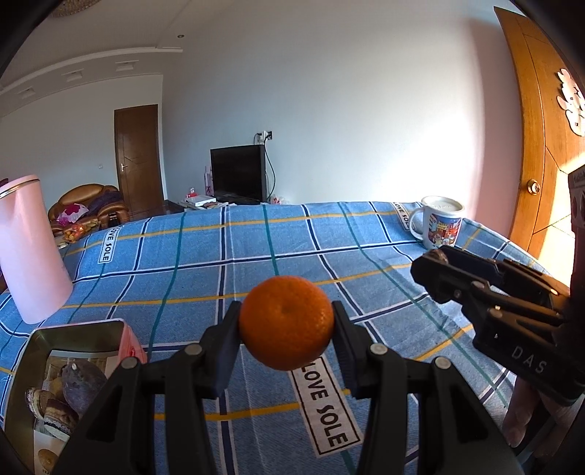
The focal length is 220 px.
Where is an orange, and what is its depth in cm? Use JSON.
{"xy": [285, 315], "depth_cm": 9.0}
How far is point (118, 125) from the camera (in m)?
2.662
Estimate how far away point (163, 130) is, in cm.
323.0
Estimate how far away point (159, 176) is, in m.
3.675
